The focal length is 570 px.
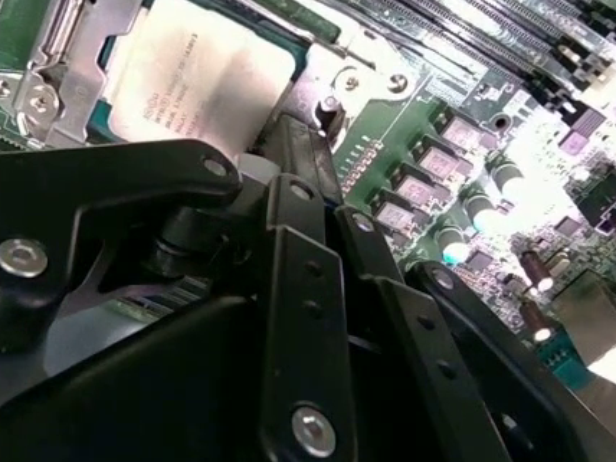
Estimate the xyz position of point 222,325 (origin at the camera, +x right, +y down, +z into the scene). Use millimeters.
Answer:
(-13, 14, 85)

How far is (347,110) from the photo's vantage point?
155 millimetres

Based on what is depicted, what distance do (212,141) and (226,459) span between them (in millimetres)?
103

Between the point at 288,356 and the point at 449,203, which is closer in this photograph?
the point at 288,356

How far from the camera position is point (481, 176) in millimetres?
175

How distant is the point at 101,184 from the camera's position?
0.090 metres

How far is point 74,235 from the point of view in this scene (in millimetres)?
79

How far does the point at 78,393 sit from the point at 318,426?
0.028 m

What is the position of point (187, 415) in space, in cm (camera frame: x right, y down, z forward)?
(-1.5, 2.2, 6.9)

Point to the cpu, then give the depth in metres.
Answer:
(205, 85), 0.145 metres

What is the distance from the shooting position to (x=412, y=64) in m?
0.152

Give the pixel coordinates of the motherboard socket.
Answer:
[84, 7]

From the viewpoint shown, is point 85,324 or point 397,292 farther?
point 85,324

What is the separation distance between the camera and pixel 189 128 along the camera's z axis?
0.500 feet

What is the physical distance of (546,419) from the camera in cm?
10.2

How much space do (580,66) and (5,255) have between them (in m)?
0.136

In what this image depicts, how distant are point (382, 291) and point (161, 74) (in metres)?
0.082

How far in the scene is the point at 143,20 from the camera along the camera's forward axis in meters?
0.135

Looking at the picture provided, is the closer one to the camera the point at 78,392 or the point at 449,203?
the point at 78,392
